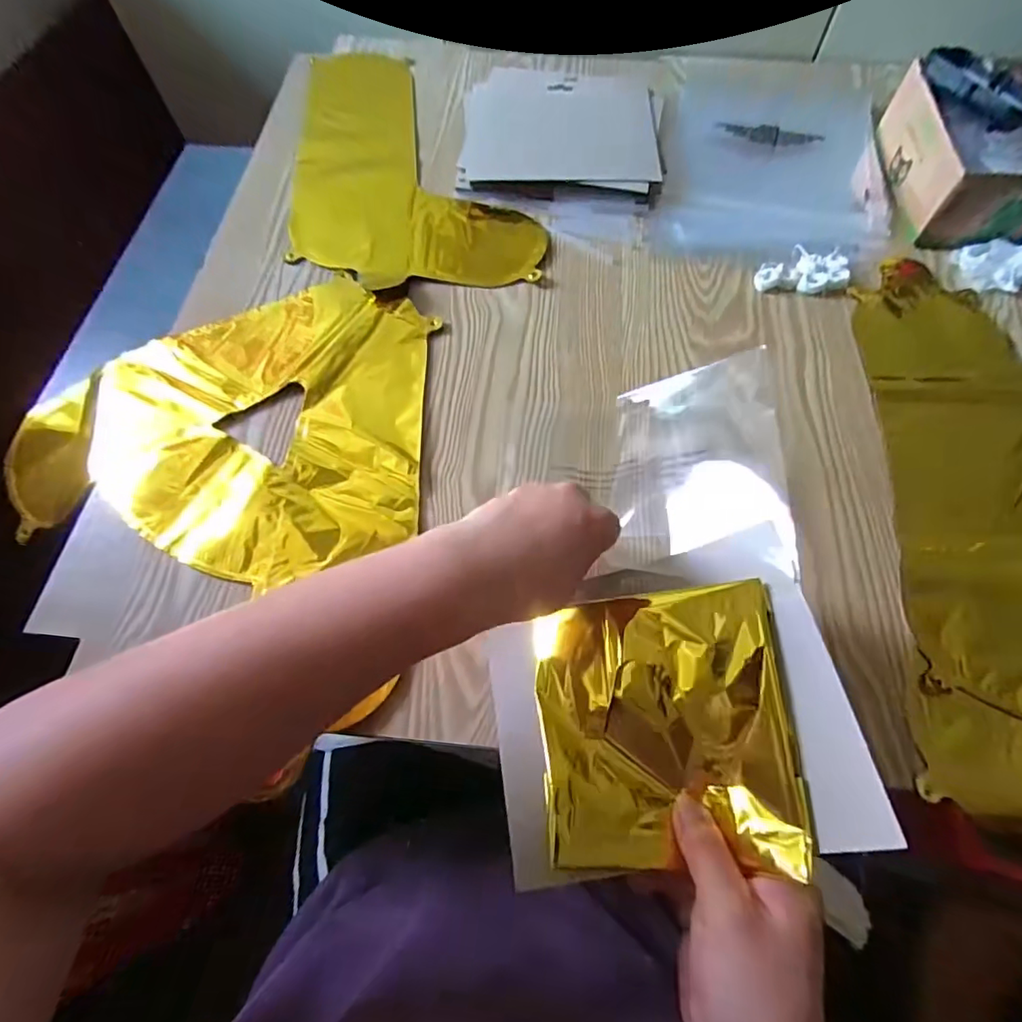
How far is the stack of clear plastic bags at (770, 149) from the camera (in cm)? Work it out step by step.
Endpoints: (649, 216), (890, 216)
Actual size ≈ 25.2 cm
Size in the image = 890 - 649 = 241 px
Focal length ≈ 530 px
Depth = focal length · actual size / size in the image = 530 · 25.2 / 241 = 55.4 cm
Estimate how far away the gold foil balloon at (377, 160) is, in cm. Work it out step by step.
Endpoints: (289, 235), (549, 235)
Actual size ≈ 27.3 cm
Size in the image = 549 - 289 = 260 px
Depth = focal length · actual size / size in the image = 530 · 27.3 / 260 = 55.6 cm
